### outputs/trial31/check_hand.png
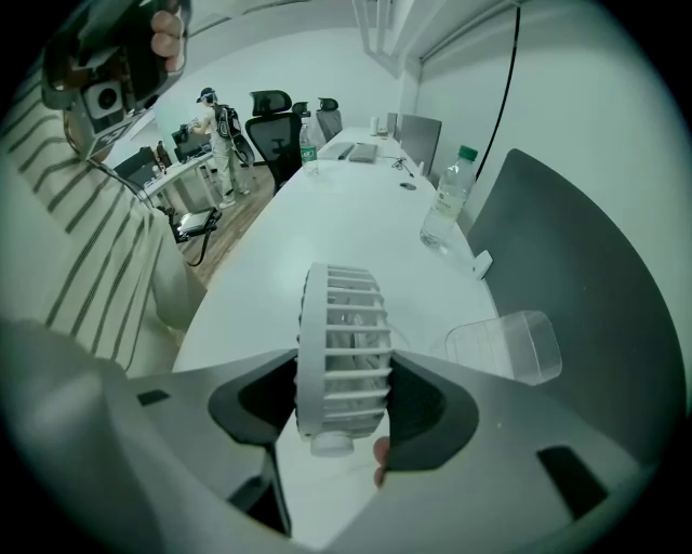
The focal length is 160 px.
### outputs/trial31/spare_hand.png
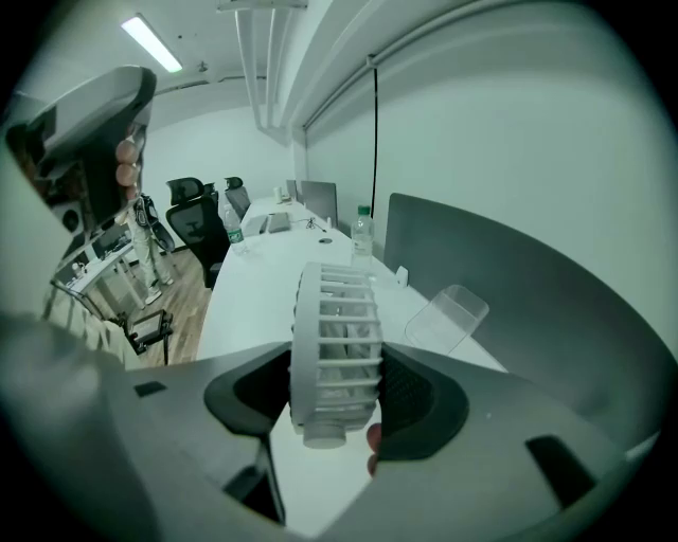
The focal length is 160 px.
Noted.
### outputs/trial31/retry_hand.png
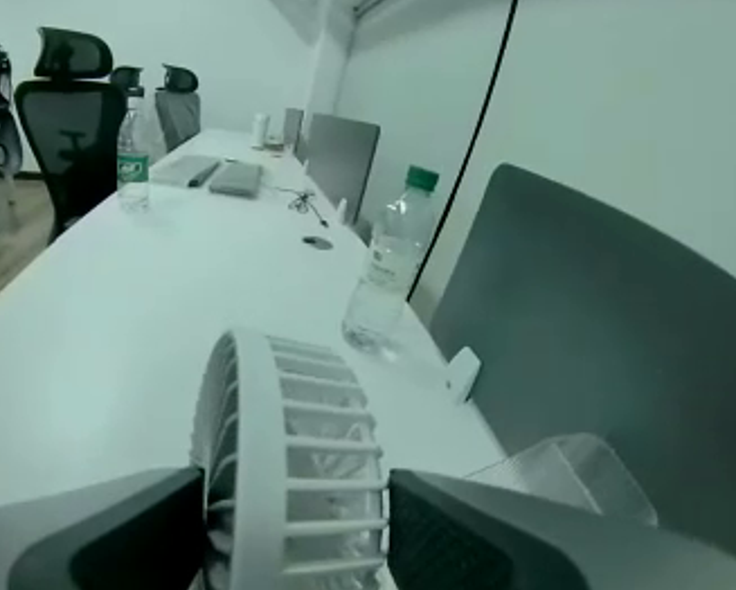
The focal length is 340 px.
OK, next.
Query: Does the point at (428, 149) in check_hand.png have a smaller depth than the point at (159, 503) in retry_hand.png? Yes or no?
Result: No.
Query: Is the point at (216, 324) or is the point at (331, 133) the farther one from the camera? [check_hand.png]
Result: The point at (331, 133).
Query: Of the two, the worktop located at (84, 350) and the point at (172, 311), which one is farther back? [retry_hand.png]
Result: The point at (172, 311).
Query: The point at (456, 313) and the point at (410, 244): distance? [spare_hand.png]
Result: Approximately 8.2 inches.
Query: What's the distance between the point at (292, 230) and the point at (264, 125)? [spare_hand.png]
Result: Approximately 110.7 inches.
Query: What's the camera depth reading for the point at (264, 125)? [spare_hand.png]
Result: Approximately 84.8 inches.
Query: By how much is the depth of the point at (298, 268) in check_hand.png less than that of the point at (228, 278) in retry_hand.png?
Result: 6.2 inches.
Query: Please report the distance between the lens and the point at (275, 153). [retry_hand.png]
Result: Approximately 65.7 inches.
